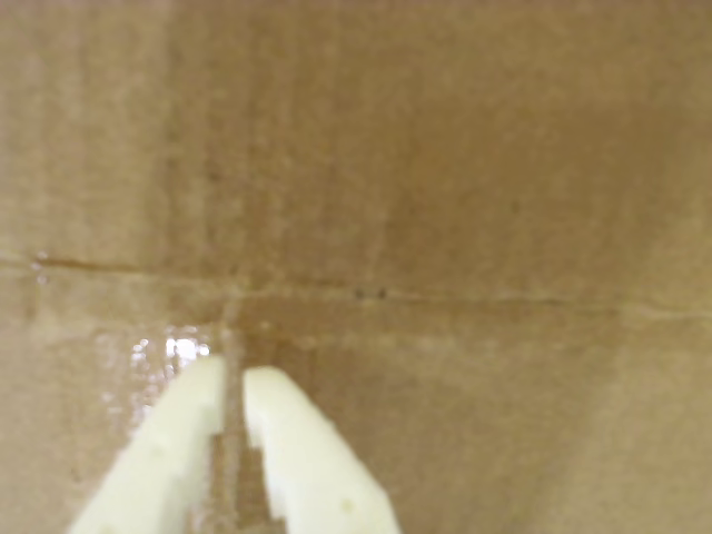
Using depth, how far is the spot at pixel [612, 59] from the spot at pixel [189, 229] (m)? About 0.04 m.
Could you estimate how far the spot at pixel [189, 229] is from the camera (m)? About 0.09 m.
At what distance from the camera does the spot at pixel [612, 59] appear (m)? About 0.09 m.
